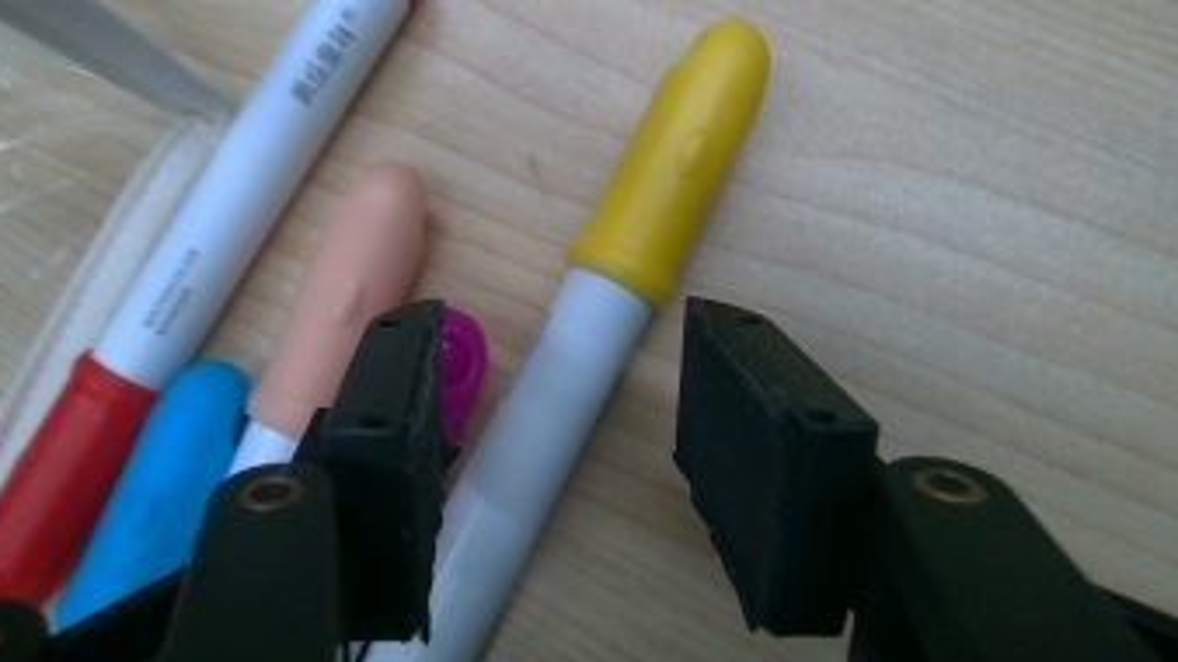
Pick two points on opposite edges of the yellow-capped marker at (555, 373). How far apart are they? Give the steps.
Real size ≈ 1.3 cm
Opposite edges: (527, 359), (605, 398)
Apparent size = √((605 − 527)² + (398 − 359)²) = 87 px
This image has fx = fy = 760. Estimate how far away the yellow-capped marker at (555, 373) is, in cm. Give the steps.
Distance from the camera = focal length × real size ÷ apparent size = 760 × 1.3 ÷ 87 = 11.4 cm
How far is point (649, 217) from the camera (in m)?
0.115
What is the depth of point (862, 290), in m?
0.122
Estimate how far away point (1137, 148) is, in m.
0.119
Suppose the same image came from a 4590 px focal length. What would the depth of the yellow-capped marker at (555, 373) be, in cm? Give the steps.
Distance from the camera = focal length × real size ÷ apparent size = 4590 × 1.3 ÷ 87 = 68.6 cm
